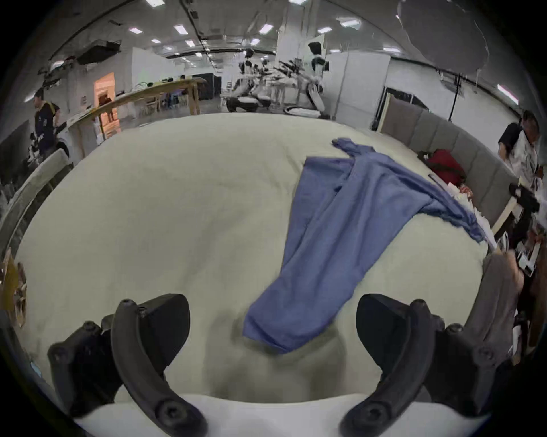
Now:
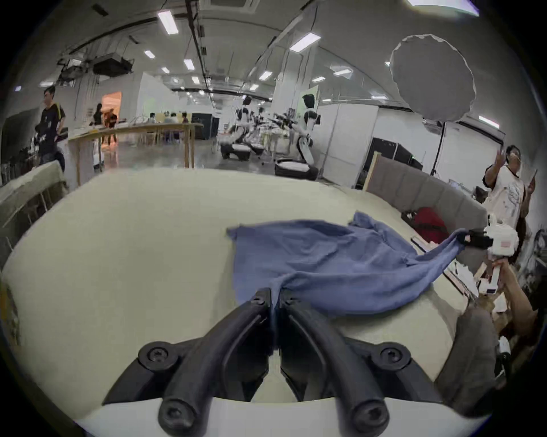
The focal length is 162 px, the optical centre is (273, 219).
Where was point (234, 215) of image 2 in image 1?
[245, 135]
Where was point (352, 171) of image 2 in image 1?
[365, 118]
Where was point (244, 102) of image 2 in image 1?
[246, 56]
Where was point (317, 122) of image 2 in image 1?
[326, 68]
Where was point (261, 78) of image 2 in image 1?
[261, 31]
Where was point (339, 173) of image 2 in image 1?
[352, 119]
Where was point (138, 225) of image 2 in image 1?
[148, 155]
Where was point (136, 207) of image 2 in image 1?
[145, 145]
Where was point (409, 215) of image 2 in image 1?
[426, 156]
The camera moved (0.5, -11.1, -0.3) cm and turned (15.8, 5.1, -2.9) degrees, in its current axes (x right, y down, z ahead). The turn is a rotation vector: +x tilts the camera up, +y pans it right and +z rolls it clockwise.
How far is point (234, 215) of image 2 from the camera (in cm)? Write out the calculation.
In image 1: (245, 135)
Lens distortion: too large to triangulate
Estimated depth ≈ 47.1 cm
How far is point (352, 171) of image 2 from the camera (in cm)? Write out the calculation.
In image 1: (365, 118)
Lens distortion: too large to triangulate
Estimated depth ≈ 270.5 cm
